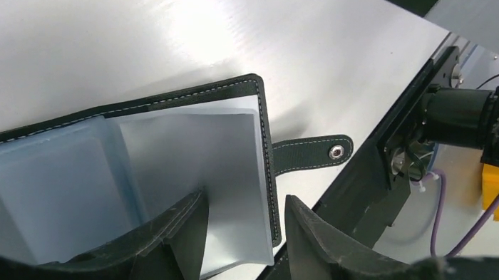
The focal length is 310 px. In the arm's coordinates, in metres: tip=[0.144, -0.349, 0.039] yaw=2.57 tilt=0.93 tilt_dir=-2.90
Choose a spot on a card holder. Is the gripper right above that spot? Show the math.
Card holder: at (73, 177)
Going straight down, the gripper lands at: (244, 199)
Gap right in the image: about -0.066 m
Gap up in the image: about 0.018 m
Image right, in the arm's axes = (cos(yaw), sin(yaw)) = (cos(2.57), sin(2.57)) = (-0.841, 0.541)
Image up, in the arm's axes = (-sin(yaw), cos(yaw)) = (-0.541, -0.841)
Move = gap right * image right + gap up * image up = -0.066 * (-0.841, 0.541) + 0.018 * (-0.541, -0.841) = (0.046, -0.051) m
Target = tip + move = (0.144, -0.349) + (0.046, -0.051) = (0.190, -0.400) m
Distance to move = sqrt(0.046^2 + (-0.051)^2) = 0.069 m
Lined up (within 0.02 m)? 0.069 >= 0.02, so no
